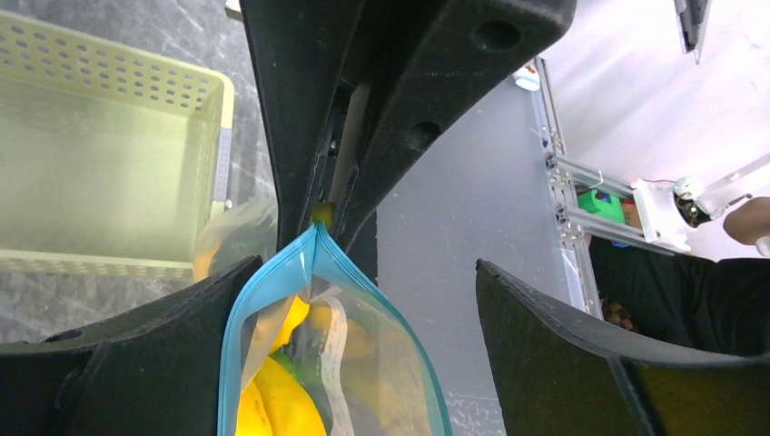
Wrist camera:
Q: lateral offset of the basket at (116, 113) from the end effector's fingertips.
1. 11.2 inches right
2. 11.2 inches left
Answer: 2
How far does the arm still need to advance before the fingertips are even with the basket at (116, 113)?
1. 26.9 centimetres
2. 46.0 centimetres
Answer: 1
